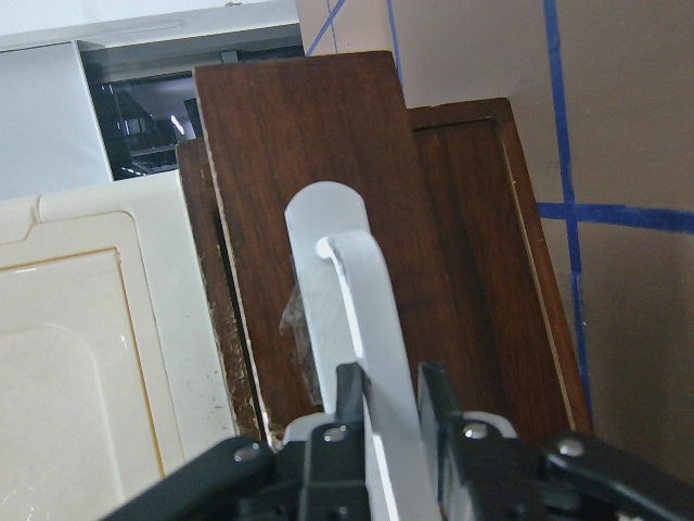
Q: The white bar handle at pixel (369, 315): less than 10cm from camera? Format: JSON
A: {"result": false}
Q: Pixel (266, 115): less than 30cm from camera? Format: JSON
A: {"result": true}
Q: Pixel (84, 348): less than 50cm from camera? Format: JSON
A: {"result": true}
